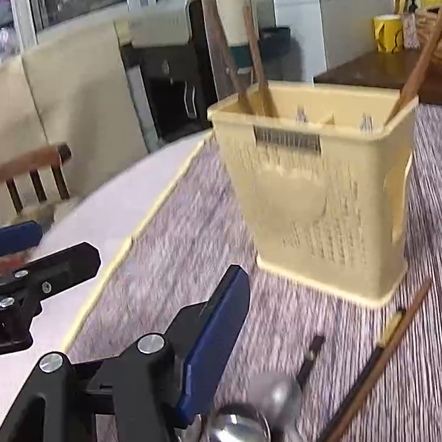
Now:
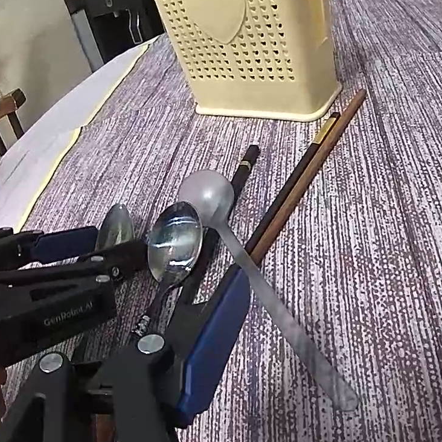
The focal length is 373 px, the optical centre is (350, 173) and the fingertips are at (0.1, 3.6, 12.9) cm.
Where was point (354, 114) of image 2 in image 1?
[418, 308]
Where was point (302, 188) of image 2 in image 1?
[365, 394]
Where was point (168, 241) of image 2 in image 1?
out of view
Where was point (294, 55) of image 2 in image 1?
[370, 252]
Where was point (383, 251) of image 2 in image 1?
out of view
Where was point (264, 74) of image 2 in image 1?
[335, 258]
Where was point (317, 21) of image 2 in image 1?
[396, 217]
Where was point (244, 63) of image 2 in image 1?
[315, 242]
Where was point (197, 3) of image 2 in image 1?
[272, 184]
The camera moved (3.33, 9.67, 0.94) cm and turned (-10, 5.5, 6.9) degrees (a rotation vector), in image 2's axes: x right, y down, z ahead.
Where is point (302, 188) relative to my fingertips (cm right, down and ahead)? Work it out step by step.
Match in image 1: (365, 394)
Lens distortion: too large to triangulate
Depth by eye ≈ 22.8 cm
Right of the camera = (x - centre x) · depth / focal length = (302 - 350) · 22.8 / 373 = -2.9 cm
Down from the camera = (y - centre y) · depth / focal length = (188 - 173) · 22.8 / 373 = 0.9 cm
From the fingertips = (right, down, depth) - fingertips = (-2.9, 0.9, 22.8) - (0.1, 3.6, 12.9) = (-3.0, -2.7, 9.9) cm
Would the fingertips close on that exact spot? no
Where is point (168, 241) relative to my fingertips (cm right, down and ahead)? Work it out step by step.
Match in image 1: out of view, so can't triangulate
Depth by eye ≈ 18.3 cm
Right of the camera ≈ -9.9 cm
Down from the camera ≈ 3.7 cm
From the fingertips = (right, down, depth) - fingertips = (-9.9, 3.7, 18.3) - (0.1, 3.6, 12.9) = (-10.0, 0.1, 5.4) cm
Would the fingertips close on that exact spot? no
